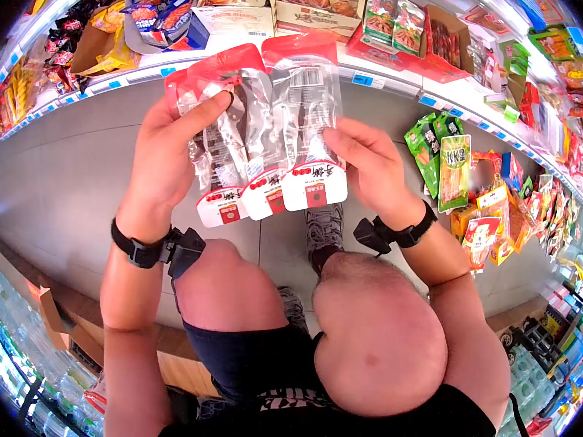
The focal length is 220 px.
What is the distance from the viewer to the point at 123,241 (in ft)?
0.622

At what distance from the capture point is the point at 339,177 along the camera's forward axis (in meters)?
0.229

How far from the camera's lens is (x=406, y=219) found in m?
0.250

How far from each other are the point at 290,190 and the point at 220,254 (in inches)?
7.08

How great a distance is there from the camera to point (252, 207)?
23.9cm

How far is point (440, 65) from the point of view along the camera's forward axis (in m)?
0.309

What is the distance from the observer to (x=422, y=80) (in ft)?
1.379

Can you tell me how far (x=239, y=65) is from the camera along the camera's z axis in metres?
0.162

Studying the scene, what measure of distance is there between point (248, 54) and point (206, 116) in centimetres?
7.2

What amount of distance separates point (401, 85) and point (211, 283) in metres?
0.595

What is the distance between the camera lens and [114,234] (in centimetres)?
18.9

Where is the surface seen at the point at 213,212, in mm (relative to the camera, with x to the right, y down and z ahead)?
(-89, -6, 245)

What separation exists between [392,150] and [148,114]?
0.241 m

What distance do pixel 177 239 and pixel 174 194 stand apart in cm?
6.0

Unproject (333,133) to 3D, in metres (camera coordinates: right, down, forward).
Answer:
(0.039, -0.079, 0.196)

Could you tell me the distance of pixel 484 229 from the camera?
0.569m

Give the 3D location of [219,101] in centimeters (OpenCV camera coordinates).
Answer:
(-6.3, -10.1, 16.8)
